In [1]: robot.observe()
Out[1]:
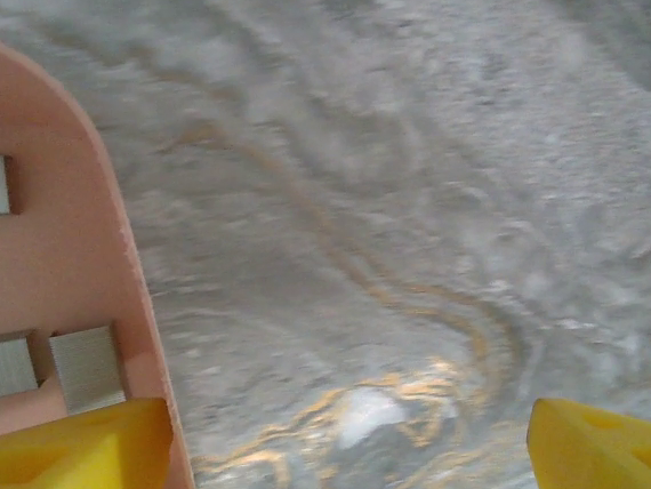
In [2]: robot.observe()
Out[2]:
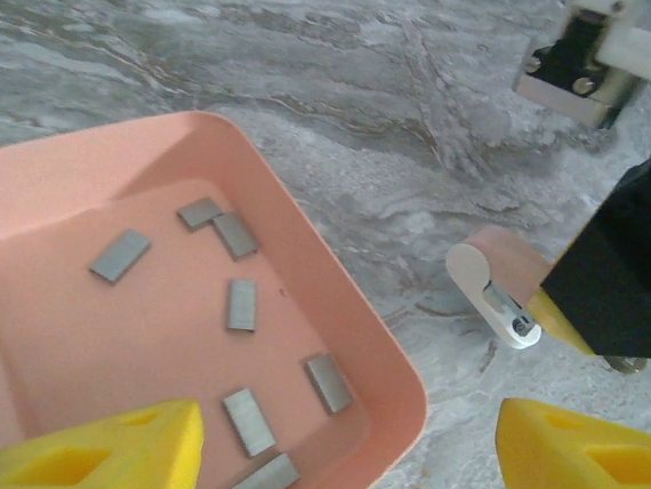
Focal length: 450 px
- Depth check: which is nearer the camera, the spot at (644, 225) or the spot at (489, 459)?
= spot at (644, 225)
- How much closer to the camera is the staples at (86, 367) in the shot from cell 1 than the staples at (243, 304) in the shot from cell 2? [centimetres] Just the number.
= 11.2
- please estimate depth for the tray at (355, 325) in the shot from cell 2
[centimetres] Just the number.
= 19.6
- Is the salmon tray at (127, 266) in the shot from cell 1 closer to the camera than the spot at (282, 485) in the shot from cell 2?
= yes
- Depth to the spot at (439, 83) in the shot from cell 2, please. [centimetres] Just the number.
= 38.5
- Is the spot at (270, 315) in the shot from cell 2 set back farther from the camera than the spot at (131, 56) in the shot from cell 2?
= no
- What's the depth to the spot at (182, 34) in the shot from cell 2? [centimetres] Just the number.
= 31.8
